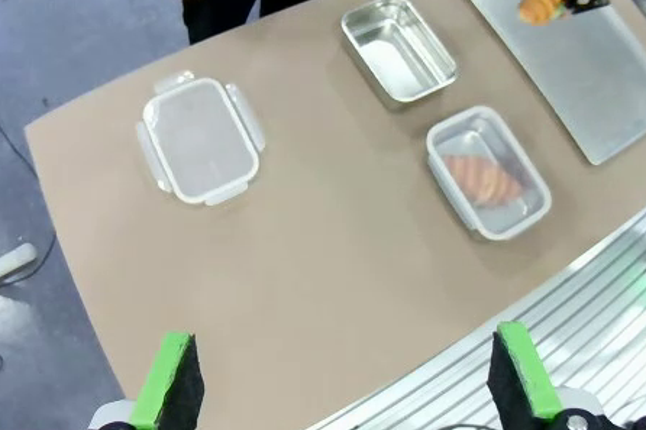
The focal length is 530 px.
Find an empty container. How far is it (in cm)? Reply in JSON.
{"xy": [401, 47], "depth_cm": 85.6}
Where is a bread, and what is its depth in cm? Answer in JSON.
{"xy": [540, 3], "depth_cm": 70.0}
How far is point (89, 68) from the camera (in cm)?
176.9
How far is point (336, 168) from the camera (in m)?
0.769
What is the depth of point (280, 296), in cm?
69.7
